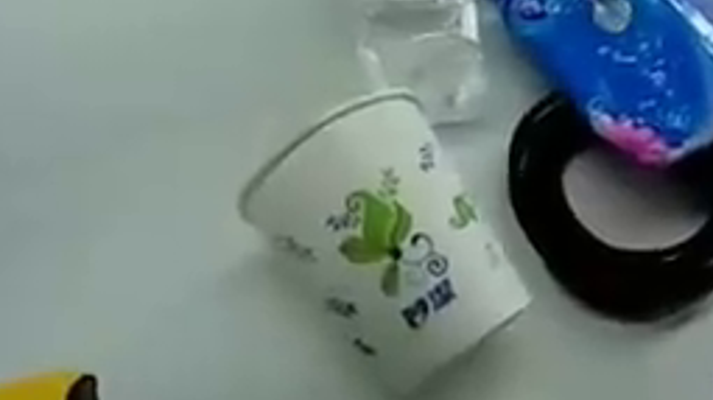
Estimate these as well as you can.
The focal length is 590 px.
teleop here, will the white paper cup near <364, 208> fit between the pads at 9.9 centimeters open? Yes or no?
Yes.

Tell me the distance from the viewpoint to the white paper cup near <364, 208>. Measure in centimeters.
16.7

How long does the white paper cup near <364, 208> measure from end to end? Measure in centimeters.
7.9

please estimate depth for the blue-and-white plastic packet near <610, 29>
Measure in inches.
10.1

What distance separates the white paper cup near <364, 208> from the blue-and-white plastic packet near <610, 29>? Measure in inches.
6.0

